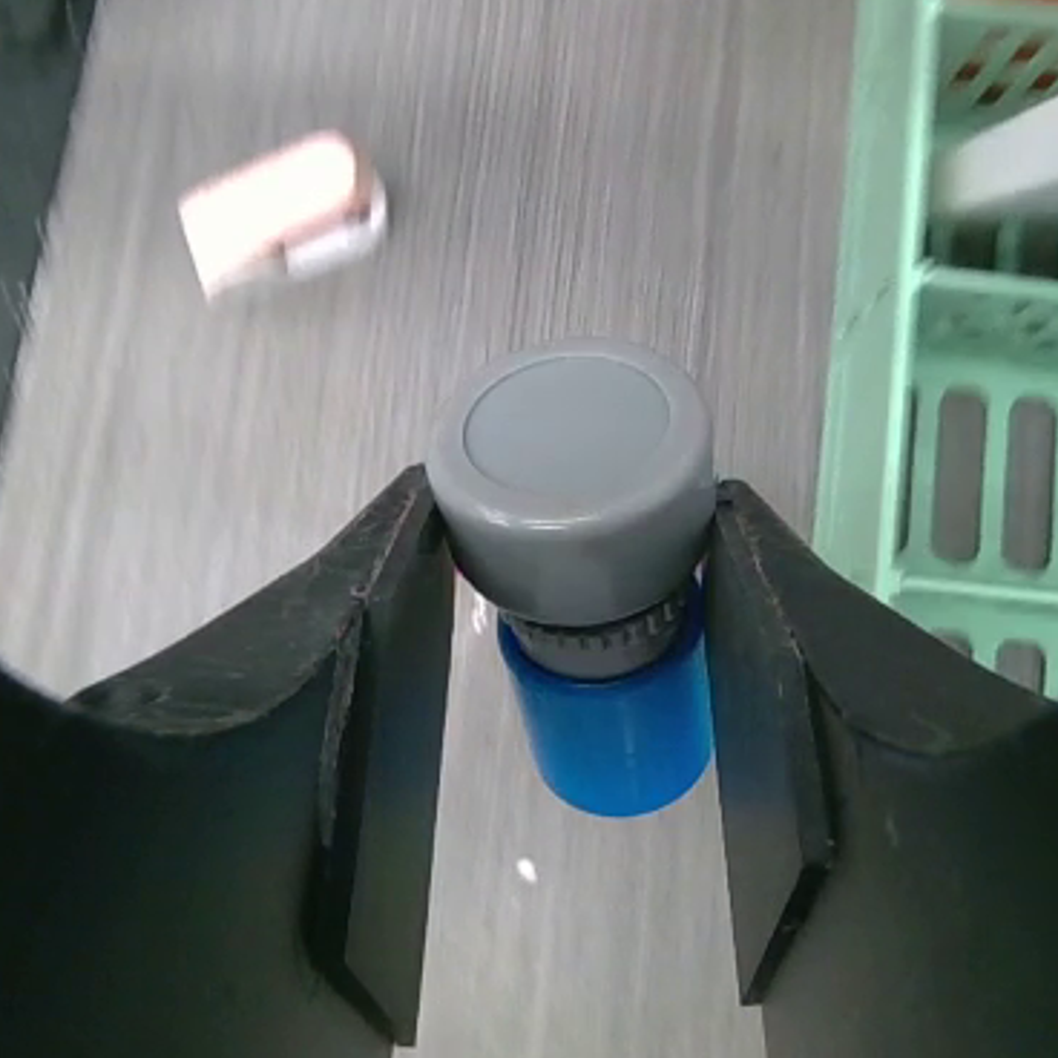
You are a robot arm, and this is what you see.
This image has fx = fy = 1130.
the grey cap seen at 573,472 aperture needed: 30 mm
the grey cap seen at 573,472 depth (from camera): 122 mm
